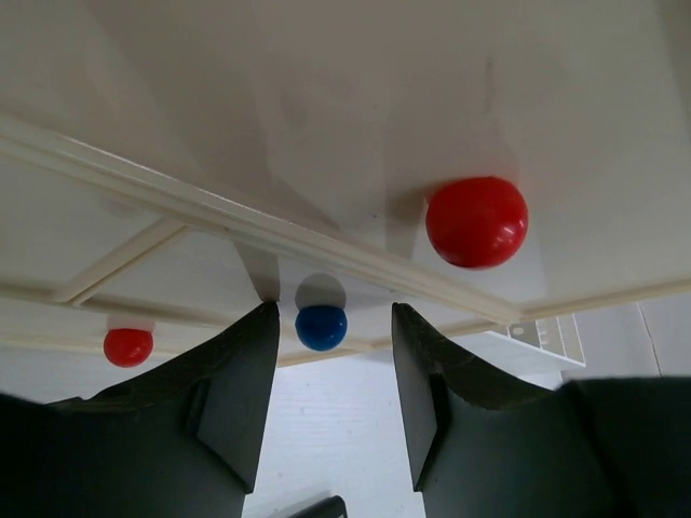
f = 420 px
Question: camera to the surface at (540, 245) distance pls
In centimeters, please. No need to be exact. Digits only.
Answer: 11

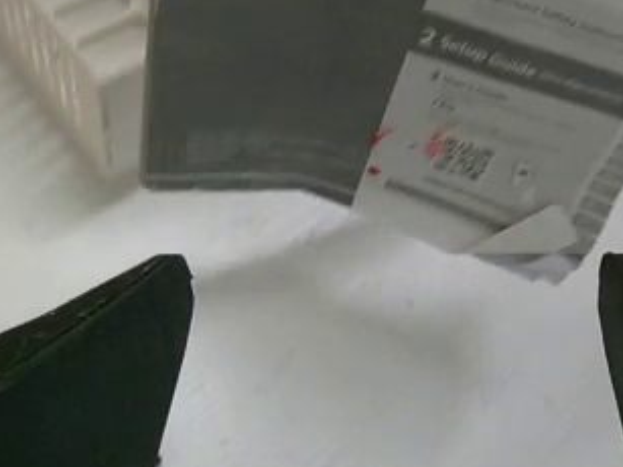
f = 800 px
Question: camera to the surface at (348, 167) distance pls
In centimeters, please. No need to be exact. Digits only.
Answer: 31

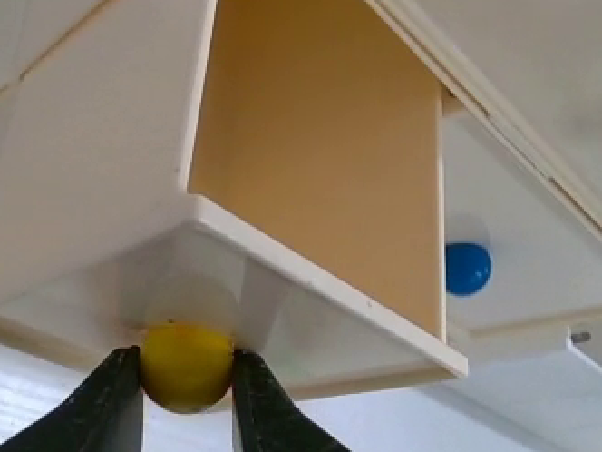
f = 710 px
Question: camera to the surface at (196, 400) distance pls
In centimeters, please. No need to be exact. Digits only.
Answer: 14

